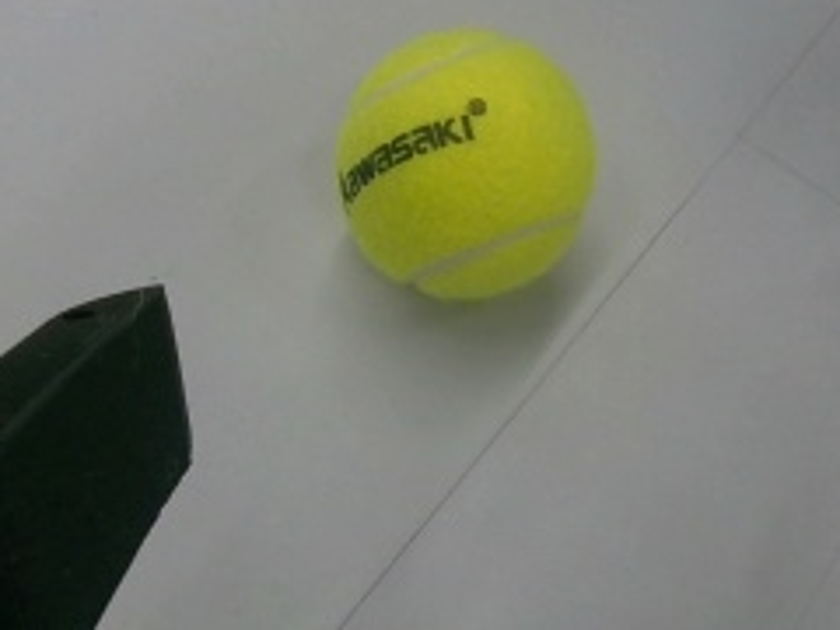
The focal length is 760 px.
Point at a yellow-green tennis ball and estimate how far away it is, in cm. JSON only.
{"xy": [467, 138], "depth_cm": 16.7}
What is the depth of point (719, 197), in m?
0.248
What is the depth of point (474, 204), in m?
0.171
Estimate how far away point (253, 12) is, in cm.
25.4
